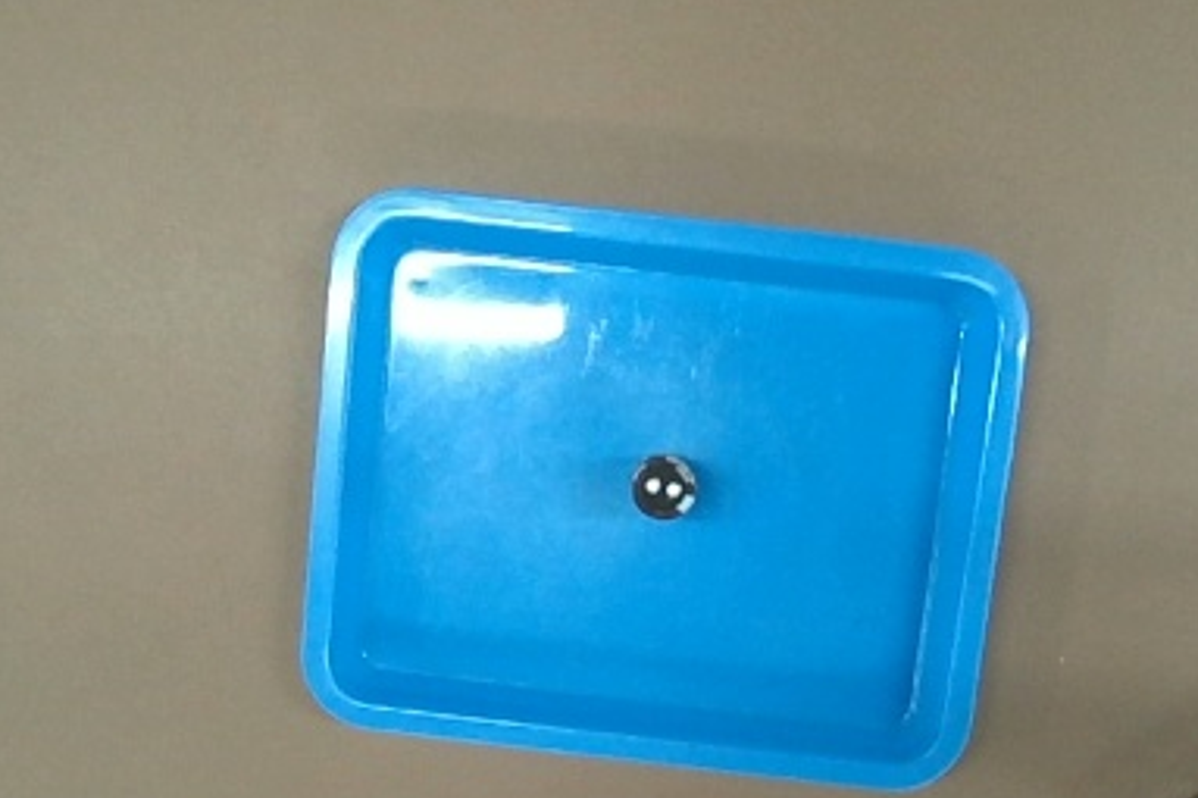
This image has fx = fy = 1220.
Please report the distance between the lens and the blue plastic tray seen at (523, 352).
~60.8cm
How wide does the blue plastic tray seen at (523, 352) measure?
~33.0cm
